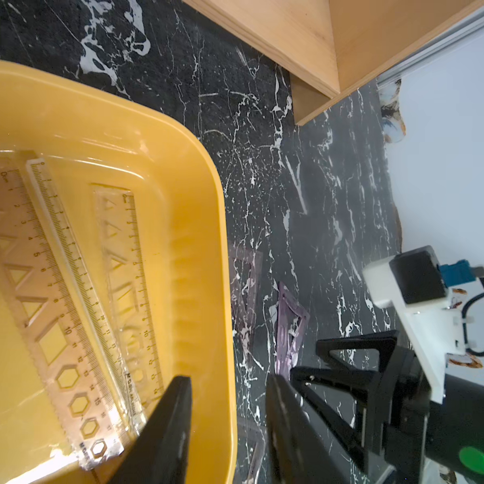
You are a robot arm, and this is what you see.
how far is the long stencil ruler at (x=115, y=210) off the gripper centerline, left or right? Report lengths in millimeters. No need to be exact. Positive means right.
-87
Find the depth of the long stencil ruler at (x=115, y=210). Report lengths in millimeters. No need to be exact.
204
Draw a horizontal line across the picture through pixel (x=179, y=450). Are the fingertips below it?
no
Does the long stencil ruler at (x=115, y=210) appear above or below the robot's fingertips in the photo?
above
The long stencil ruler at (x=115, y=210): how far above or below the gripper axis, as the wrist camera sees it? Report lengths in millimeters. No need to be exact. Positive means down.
-12
